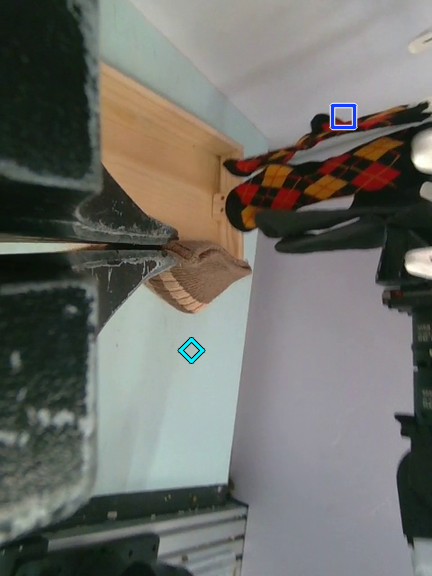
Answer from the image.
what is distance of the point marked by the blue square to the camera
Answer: 76 centimeters.
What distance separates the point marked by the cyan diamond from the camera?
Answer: 64 centimeters.
